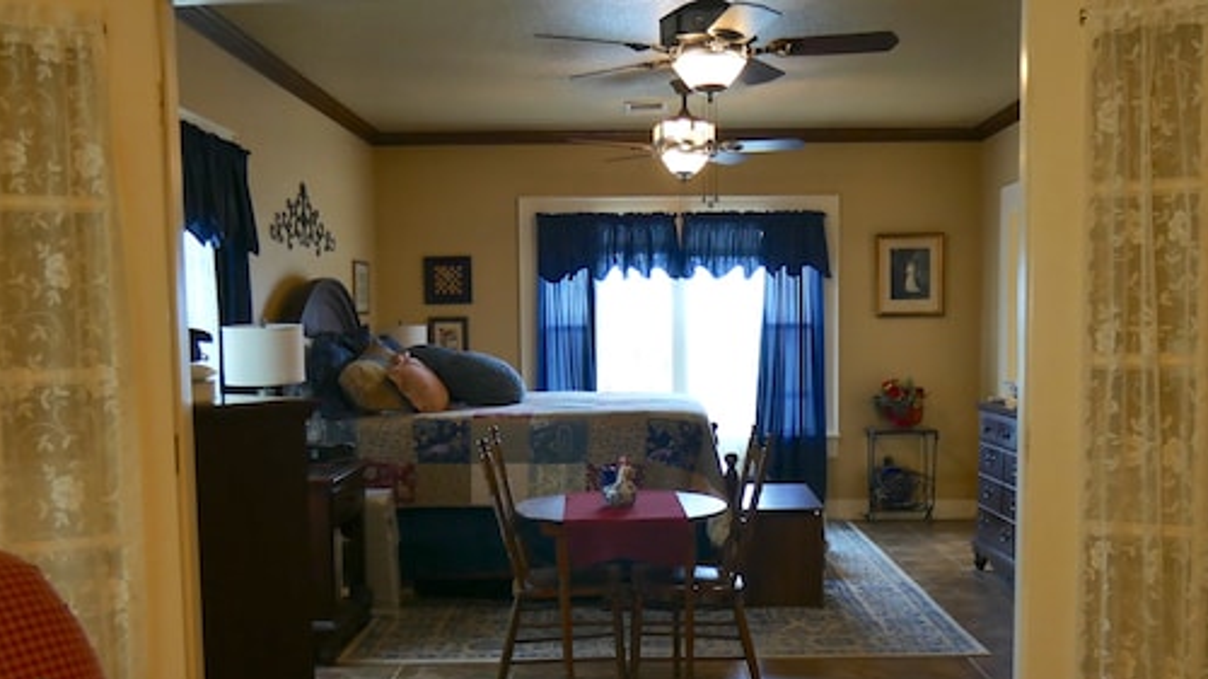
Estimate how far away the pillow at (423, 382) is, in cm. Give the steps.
Endpoints: (392, 356), (444, 411)
Physical span ≈ 38.3 cm
Span in the image = √((444 − 392)² + (411 − 356)²) = 76 px
Focal length ≈ 1100 px
Distance = focal length × physical span / span in the image = 1100 × 38.3 / 76 = 554.3 cm
